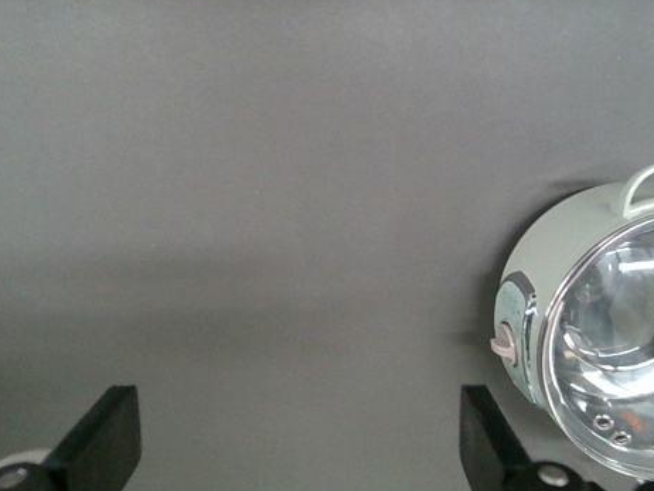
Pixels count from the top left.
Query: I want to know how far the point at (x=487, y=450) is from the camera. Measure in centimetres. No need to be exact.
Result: about 12 cm
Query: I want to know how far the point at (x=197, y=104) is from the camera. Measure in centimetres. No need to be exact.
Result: about 54 cm
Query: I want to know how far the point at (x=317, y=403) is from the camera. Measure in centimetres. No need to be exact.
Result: about 62 cm
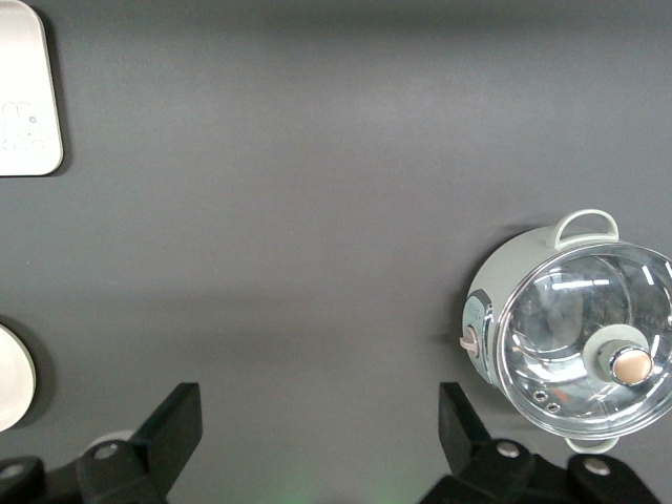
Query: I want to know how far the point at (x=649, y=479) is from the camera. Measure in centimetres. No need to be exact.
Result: about 65 cm
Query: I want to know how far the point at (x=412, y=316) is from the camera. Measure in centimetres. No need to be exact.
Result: about 60 cm
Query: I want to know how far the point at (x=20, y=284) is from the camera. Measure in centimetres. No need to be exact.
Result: about 60 cm
